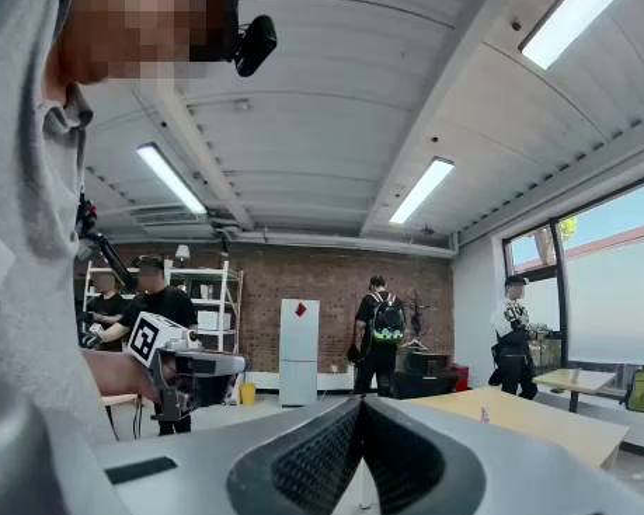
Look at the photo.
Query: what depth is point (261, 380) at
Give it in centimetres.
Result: 301 centimetres.
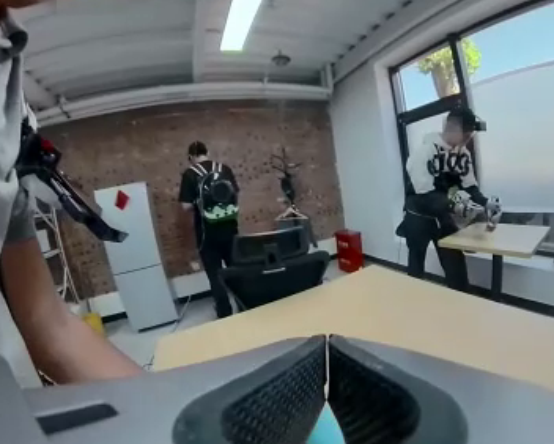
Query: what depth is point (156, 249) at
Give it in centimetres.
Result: 234 centimetres.
